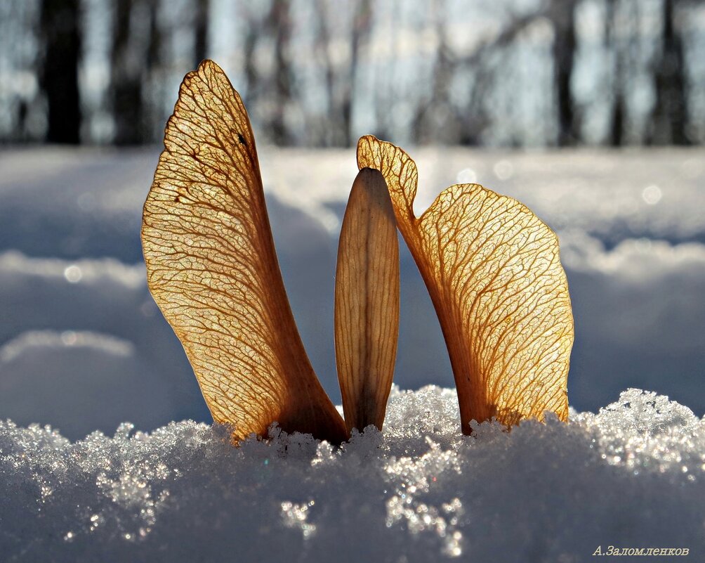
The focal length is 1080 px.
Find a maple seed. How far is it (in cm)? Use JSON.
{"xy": [226, 269], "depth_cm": 10.0}
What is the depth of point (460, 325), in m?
0.101
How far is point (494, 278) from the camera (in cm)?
10.1
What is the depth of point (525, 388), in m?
0.102
